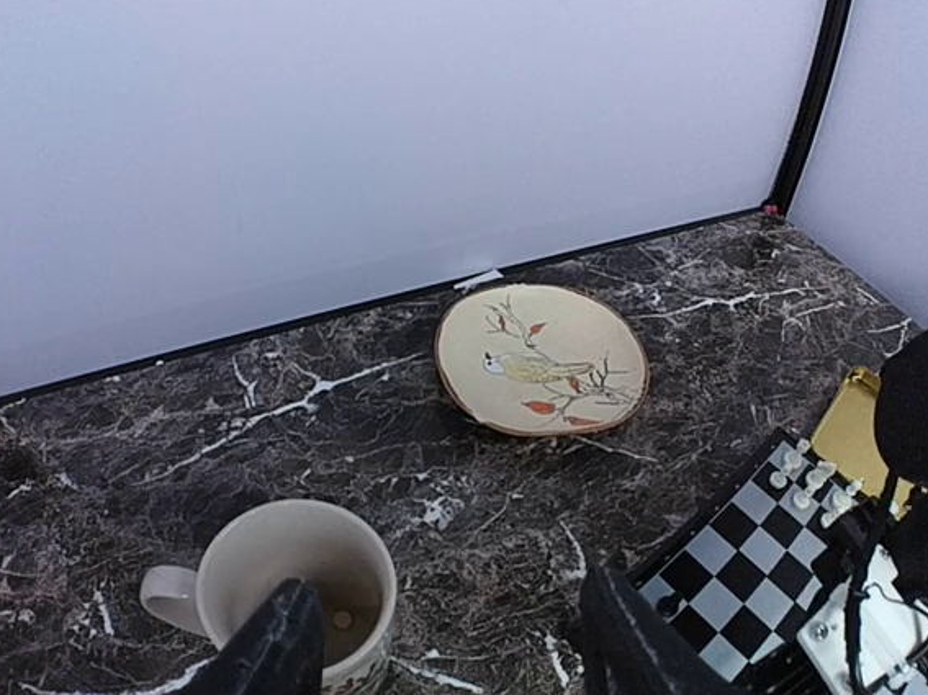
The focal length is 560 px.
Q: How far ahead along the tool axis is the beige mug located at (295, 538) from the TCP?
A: 13.2 cm
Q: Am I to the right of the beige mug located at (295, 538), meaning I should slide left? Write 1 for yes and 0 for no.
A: 1
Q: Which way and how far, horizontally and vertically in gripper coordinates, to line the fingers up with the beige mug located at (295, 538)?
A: 7.8 cm left; 13.2 cm down
